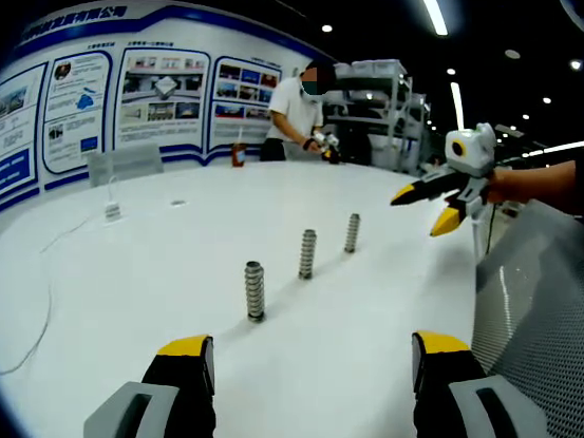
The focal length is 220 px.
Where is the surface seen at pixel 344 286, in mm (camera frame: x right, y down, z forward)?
(60, 77, 243)

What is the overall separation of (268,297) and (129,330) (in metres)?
0.149

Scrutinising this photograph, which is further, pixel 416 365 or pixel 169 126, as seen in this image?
pixel 169 126

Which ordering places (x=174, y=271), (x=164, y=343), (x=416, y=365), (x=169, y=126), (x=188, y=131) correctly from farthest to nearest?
1. (x=188, y=131)
2. (x=169, y=126)
3. (x=174, y=271)
4. (x=164, y=343)
5. (x=416, y=365)

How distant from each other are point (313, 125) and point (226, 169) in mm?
881

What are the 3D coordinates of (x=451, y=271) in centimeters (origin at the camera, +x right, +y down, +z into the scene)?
(24.6, 7.9, 27.5)

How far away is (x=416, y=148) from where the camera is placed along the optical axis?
105.89 inches

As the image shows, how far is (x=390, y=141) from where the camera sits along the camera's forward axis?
2.085 meters

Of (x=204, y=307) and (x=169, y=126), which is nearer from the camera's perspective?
(x=204, y=307)

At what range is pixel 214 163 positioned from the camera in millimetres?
2370

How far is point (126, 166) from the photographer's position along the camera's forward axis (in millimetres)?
844

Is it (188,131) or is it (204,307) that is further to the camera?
(188,131)

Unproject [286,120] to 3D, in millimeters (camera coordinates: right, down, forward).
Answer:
(-44, -668, 1420)

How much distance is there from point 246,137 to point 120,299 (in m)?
2.630

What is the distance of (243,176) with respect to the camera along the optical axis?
2.787 feet

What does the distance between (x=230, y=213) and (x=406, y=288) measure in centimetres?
34.9

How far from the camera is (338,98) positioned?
2858 millimetres

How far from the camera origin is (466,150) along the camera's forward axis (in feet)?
0.778

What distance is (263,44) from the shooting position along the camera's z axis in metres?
2.151

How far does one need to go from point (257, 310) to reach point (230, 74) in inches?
103.17

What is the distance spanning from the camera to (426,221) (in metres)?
0.501

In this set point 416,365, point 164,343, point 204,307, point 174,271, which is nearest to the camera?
point 416,365

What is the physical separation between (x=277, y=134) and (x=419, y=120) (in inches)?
95.24
